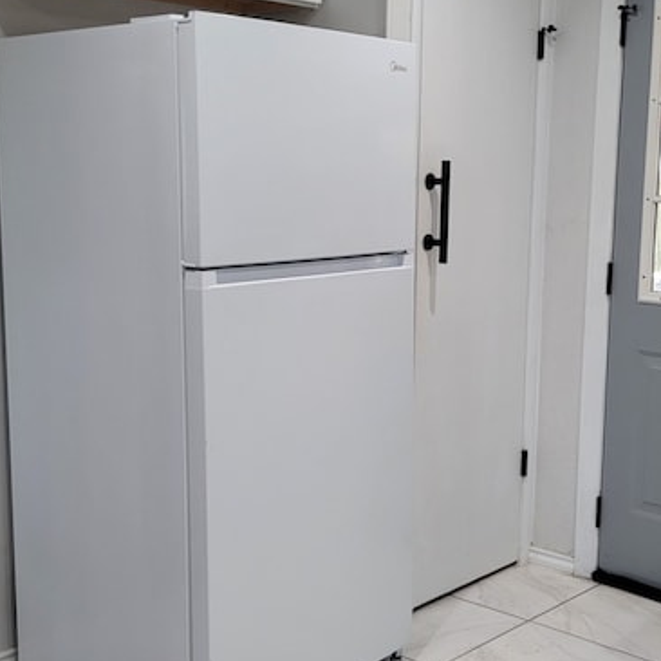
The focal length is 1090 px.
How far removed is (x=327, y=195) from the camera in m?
2.57

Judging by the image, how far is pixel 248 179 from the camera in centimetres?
238

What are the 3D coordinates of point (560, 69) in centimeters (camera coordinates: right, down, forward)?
(75, -86, 353)

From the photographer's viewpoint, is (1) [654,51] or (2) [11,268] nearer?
(2) [11,268]

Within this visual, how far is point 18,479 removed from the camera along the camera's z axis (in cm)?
285

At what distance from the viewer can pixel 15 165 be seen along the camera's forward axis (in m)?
2.71

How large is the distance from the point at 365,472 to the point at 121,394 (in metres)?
0.65

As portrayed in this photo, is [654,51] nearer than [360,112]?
No

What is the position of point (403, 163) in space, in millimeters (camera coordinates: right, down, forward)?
(187, -426, 2767)

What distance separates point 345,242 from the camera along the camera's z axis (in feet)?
8.65

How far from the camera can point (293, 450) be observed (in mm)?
2565

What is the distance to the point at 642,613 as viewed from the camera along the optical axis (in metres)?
3.35

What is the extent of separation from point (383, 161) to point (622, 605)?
1.66 metres

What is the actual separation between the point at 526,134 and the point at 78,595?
6.46ft

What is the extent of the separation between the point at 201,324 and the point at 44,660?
110cm

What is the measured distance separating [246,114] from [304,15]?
956 millimetres

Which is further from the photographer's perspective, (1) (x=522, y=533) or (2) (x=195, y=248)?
(1) (x=522, y=533)

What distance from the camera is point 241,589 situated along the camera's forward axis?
2490 millimetres

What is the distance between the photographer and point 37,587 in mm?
2840

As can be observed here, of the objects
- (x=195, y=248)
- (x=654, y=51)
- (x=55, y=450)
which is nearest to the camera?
(x=195, y=248)

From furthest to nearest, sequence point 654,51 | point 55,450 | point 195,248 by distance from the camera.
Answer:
1. point 654,51
2. point 55,450
3. point 195,248

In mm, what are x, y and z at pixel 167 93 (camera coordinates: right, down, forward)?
(-344, -501, 2314)

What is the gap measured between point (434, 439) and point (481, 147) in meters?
0.92
